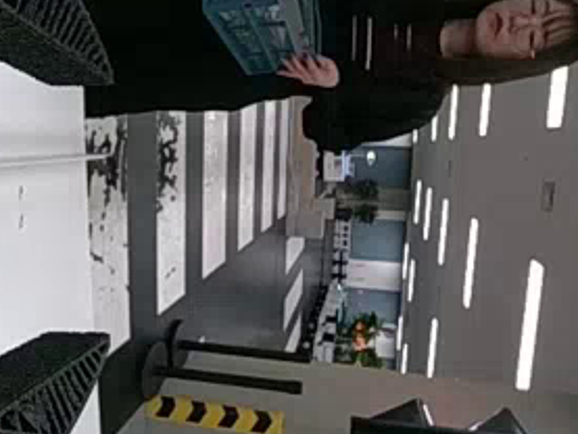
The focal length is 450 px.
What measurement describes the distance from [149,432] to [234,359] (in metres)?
0.81

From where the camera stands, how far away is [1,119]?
522mm

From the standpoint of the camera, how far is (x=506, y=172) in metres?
5.09

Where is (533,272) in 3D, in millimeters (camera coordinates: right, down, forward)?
(2138, 485, 4016)

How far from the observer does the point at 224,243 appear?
3.86 m

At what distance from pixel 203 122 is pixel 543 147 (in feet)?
9.88

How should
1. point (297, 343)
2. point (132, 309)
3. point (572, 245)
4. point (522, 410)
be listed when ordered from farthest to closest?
point (297, 343) → point (572, 245) → point (522, 410) → point (132, 309)

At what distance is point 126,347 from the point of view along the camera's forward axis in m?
2.34

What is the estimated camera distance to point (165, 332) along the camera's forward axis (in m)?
2.81

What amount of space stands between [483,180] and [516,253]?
1736mm

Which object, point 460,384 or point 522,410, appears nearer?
point 522,410

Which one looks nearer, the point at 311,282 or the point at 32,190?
the point at 32,190

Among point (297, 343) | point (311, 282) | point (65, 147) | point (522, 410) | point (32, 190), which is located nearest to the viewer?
point (32, 190)

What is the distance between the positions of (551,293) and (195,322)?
2832 mm

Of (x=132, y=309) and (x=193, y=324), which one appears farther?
(x=193, y=324)

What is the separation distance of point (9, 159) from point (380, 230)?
14.54 metres

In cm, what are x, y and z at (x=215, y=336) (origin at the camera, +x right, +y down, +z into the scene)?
(-61.9, 101.0, 381.4)

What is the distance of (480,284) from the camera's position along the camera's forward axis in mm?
5789

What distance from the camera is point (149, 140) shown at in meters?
2.43

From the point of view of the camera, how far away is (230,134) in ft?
12.62

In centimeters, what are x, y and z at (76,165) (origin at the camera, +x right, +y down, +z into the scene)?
(-31.5, -7.6, 65.8)

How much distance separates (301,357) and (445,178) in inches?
270.62

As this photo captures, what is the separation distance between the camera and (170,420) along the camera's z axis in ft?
8.38
